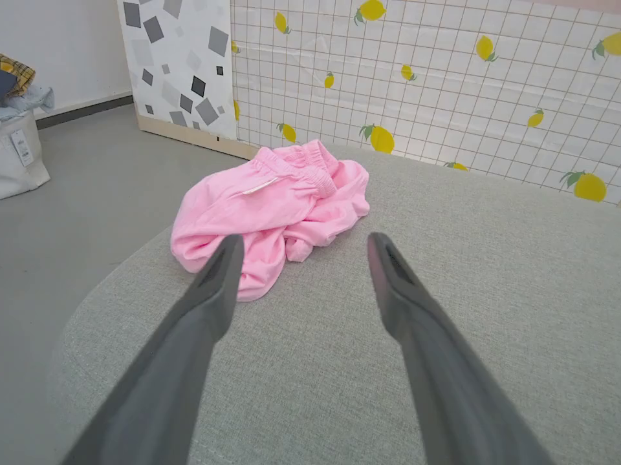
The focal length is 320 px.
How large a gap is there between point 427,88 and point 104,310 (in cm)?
93.3

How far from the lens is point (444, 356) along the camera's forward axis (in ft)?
0.22

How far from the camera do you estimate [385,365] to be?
9.08 inches

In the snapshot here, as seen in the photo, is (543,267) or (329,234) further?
(543,267)

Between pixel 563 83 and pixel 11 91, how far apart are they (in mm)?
1524

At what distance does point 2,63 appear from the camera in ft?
2.68

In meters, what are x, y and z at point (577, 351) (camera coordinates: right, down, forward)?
(0.201, 0.090, 0.244)

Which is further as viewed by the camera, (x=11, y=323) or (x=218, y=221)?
(x=11, y=323)

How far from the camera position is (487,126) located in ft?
2.89

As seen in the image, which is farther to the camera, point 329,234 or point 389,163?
point 389,163

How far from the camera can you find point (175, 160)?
123.8 centimetres

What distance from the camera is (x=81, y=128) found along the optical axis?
1.45m

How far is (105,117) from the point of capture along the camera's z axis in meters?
1.58

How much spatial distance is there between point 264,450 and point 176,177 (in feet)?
3.64

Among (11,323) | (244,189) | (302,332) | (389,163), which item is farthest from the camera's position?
(11,323)

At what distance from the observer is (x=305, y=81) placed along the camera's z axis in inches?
39.23

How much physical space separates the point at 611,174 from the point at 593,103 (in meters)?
0.20

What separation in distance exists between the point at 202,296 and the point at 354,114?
3.321 ft

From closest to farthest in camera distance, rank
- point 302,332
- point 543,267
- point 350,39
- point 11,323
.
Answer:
point 302,332 < point 543,267 < point 11,323 < point 350,39

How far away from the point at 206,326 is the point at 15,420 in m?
0.69

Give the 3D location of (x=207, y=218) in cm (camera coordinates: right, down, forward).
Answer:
(-8.6, -1.2, 25.8)

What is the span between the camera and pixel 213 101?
116.8cm

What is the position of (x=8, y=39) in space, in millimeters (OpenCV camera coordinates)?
(-1252, -803, 1140)
